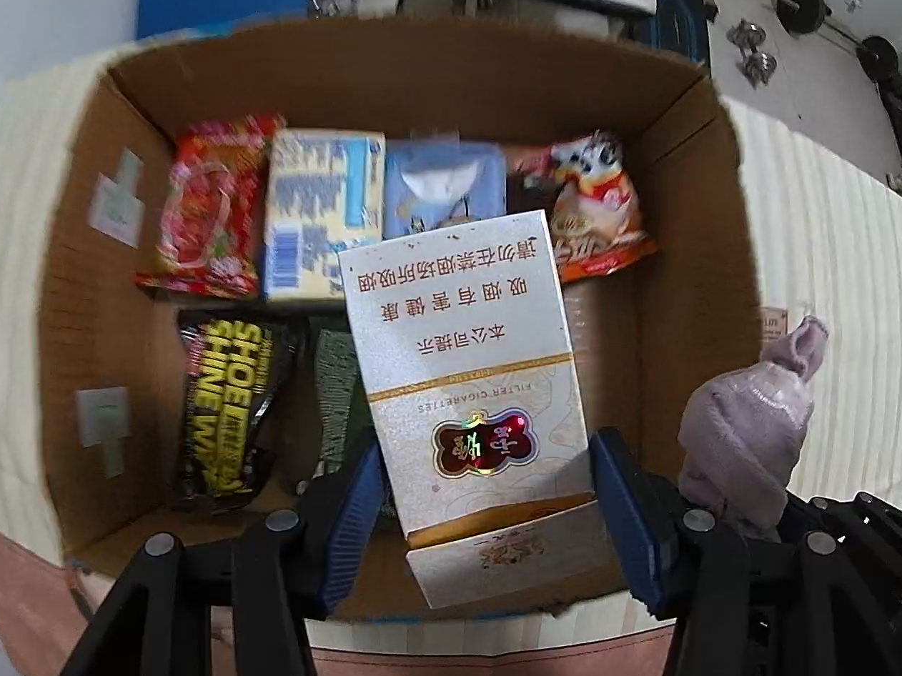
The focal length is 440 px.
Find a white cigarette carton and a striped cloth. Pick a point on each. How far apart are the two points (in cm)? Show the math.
White cigarette carton: pixel (466, 354), depth: about 10.4 cm
Striped cloth: pixel (834, 233), depth: about 34.4 cm
Difference across the image: about 37.8 cm
Depth difference = 34.4 - 10.4 = 24.0 cm
Total distance = sqrt(difference across the image^2 + depth difference^2) = sqrt(37.8^2 + 24.0^2) = 44.8 cm
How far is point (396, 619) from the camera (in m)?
0.135
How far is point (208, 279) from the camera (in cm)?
20.0
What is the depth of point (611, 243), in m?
0.230
